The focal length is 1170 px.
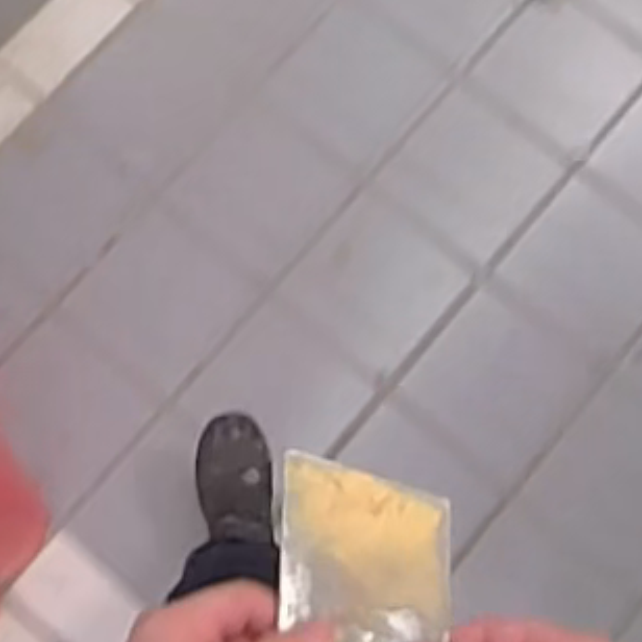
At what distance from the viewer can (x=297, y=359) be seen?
156.3 cm

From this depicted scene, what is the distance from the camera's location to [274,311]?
5.161 feet

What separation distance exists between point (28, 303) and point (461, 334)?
23.52 inches

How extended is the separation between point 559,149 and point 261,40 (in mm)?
451

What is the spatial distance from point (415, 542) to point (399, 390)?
110.7 centimetres

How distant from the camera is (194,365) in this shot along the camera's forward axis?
1563 mm

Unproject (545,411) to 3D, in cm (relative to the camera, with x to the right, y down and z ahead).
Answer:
(29.8, 12.1, 158.7)

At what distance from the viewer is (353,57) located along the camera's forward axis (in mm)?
1675

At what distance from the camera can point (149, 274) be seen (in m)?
1.590

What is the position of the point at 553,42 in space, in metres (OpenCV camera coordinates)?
(0.335, -0.403, 1.712)

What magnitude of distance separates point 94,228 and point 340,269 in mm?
346

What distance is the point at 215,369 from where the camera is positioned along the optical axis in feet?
5.124

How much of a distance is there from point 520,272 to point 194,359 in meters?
0.468

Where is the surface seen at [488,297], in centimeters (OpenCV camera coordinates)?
(23.2, -3.4, 163.9)

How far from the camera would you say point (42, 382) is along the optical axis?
156.0 centimetres

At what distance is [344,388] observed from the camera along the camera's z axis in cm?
156.4

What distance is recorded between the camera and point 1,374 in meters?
1.553

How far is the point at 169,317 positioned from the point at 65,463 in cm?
23.8
